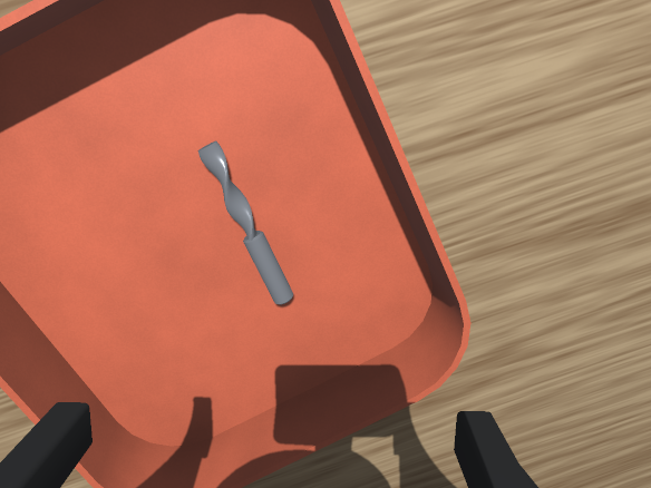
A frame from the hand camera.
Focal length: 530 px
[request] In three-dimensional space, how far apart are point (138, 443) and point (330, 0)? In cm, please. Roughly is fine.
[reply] 21
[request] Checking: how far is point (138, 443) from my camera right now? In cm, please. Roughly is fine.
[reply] 25
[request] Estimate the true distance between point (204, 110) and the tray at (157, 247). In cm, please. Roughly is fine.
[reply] 6
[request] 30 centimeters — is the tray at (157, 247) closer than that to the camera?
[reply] yes
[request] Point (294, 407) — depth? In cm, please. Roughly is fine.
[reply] 25
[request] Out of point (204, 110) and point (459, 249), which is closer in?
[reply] point (204, 110)
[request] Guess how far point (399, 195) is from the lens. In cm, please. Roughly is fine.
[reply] 22
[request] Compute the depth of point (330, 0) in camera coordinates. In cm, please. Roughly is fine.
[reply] 16
